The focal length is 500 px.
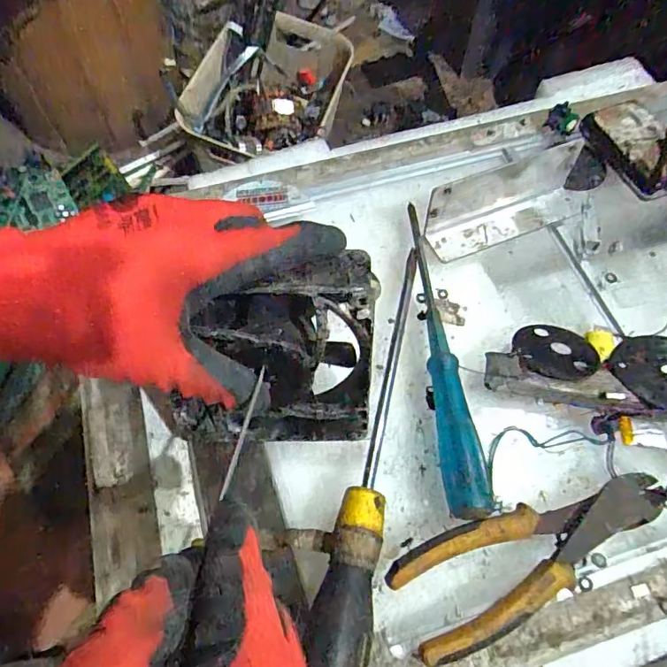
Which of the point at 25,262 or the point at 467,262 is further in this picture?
the point at 467,262

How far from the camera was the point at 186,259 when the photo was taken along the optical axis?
0.219m

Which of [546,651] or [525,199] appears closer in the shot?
[546,651]

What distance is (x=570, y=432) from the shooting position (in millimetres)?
330

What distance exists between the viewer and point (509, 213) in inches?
16.34

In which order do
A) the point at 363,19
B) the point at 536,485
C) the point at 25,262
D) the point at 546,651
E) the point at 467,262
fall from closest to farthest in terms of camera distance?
the point at 25,262
the point at 546,651
the point at 536,485
the point at 467,262
the point at 363,19

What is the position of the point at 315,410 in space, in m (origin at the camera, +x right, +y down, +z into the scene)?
(-0.011, 0.046, 0.301)

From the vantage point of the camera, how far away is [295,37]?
2.747 feet

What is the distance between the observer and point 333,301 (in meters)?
0.247

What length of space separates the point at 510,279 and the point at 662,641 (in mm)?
250

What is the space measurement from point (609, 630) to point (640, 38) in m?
0.985

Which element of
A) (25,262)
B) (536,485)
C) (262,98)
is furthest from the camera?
(262,98)

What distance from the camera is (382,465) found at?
0.325 meters

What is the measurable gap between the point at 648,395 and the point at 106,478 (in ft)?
1.154

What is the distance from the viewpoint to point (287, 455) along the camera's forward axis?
1.089ft

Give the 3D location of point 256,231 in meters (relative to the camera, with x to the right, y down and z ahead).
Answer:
(-0.037, -0.049, 0.239)

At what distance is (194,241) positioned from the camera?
8.71 inches

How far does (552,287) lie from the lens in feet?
1.270

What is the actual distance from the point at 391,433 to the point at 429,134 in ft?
0.972

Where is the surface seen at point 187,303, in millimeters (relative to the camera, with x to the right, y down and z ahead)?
(-67, -14, 231)

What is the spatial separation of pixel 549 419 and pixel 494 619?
130 mm

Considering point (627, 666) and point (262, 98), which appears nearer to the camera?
point (627, 666)

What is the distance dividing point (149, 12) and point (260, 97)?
196 mm
